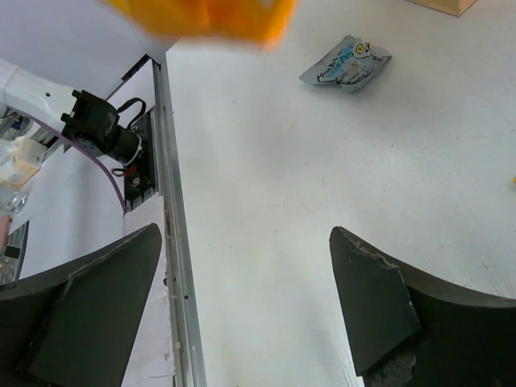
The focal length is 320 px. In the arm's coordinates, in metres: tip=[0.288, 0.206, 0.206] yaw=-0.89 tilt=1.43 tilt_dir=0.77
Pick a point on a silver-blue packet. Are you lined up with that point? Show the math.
Silver-blue packet: pixel (353, 62)
Going straight down, the gripper lands at: (361, 303)
Gap right in the picture ~ 0.041 m (measured parallel to the ground, though from here the point appears left of the landing spot)
Gap up in the picture ~ 0.277 m
Picture right, in the arm's axes = (cos(yaw), sin(yaw)) = (cos(-0.89), sin(-0.89)) = (0.629, -0.777)
Picture up, in the arm's axes = (-sin(yaw), cos(yaw)) = (0.777, 0.629)
Move = gap right * picture right + gap up * picture up = 0.041 * (0.629, -0.777) + 0.277 * (0.777, 0.629) = (0.241, 0.142) m
New position = tip + move = (0.288, 0.206) + (0.241, 0.142) = (0.529, 0.348) m
Distance to move = sqrt(0.241**2 + 0.142**2) = 0.280 m
Lined up (within 0.02 m)? 0.280 >= 0.02, so no
